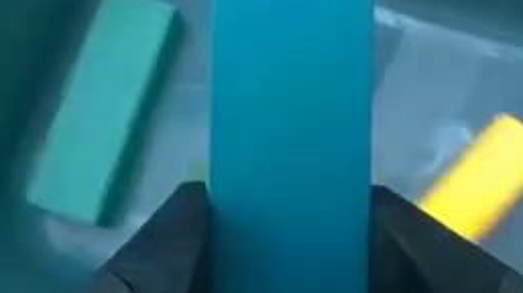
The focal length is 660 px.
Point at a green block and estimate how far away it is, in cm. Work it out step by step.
Pixel: (129, 45)
Edges: (61, 213), (146, 0)
Apparent size = √((146 - 61)² + (213 - 0)²) = 229 px
Real size ≈ 7.1 cm
Distance = focal length × real size / apparent size = 660 × 7.1 / 229 = 20.5 cm
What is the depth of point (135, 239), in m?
0.085
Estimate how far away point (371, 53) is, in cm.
9.2
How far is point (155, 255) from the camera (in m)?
0.079
